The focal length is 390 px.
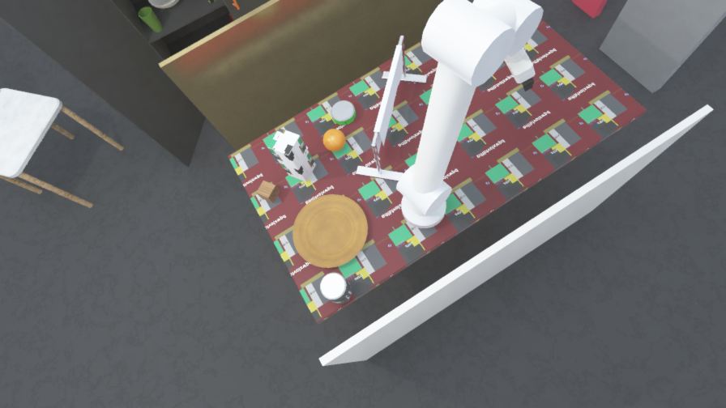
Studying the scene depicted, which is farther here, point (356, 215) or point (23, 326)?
point (23, 326)

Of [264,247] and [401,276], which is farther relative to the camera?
[264,247]

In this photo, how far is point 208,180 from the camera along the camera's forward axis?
7.144ft

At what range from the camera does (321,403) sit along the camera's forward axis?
5.547ft

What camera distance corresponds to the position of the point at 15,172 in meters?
1.804

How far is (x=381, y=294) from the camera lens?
5.977 feet

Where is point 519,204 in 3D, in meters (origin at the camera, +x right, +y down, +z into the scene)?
(0.761, 0.002, 1.883)

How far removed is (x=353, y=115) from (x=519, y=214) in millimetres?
1007

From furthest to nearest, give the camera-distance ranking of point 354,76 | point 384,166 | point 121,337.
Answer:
1. point 121,337
2. point 354,76
3. point 384,166

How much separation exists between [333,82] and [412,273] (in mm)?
955

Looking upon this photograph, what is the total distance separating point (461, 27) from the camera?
61.0 cm

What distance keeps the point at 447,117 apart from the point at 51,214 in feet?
8.117

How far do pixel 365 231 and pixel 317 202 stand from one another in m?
0.190

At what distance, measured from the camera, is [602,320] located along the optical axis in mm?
1653

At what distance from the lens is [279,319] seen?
1.846 meters

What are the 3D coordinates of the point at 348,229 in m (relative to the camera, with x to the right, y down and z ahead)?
(-0.047, 0.081, 1.225)

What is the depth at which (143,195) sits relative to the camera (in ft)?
7.228
